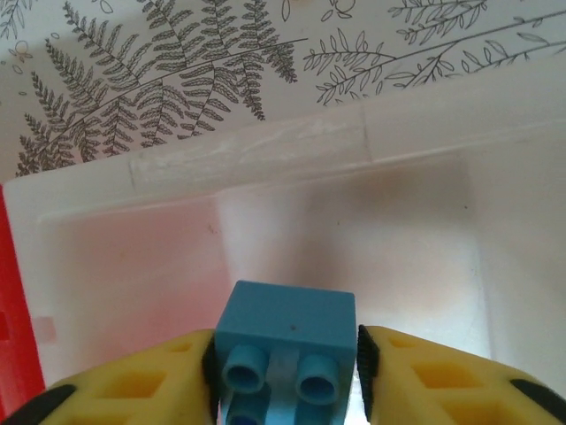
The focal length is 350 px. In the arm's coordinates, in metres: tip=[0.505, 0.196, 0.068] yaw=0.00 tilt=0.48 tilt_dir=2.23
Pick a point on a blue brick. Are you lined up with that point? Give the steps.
Blue brick: at (285, 323)
Going straight down, the gripper lands at: (289, 343)
Offset right in the picture ~ 0.001 m
Offset up in the picture ~ 0.009 m
Picture right, in the arm's axes = (cos(yaw), sin(yaw)) = (cos(0.00), sin(0.00)) = (1.000, 0.000)
Picture up, in the arm's axes = (-sin(yaw), cos(yaw)) = (0.000, 1.000)
Move = offset right * picture right + offset up * picture up = 0.001 * (1.000, 0.000) + 0.009 * (0.000, 1.000) = (0.001, 0.009) m
Target = tip + move = (0.505, 0.196) + (0.001, 0.009) = (0.506, 0.205) m
Length of the move = sqrt(0.001**2 + 0.009**2) = 0.009 m
Lined up (within 0.02 m)? 0.009 < 0.02, so yes
